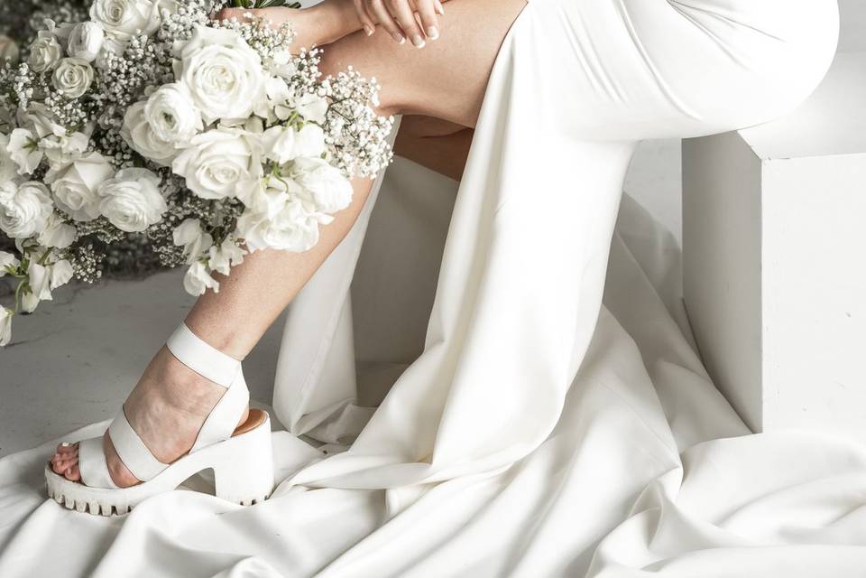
Q: distance between the ankle strap of sandal @ (202, 357) and the surface at (447, 94)? No need to be exact.
0.3 meters
How far does the white platform sandal @ (207, 451) sit from the surface at (805, 405)? No need to be exact.
0.6 meters
Is the white platform sandal @ (207, 451) less than 0.8 meters from the camera?
No
What's the z-distance of the ankle strap of sandal @ (202, 357) from the camera? No need to be exact.
1.5 meters
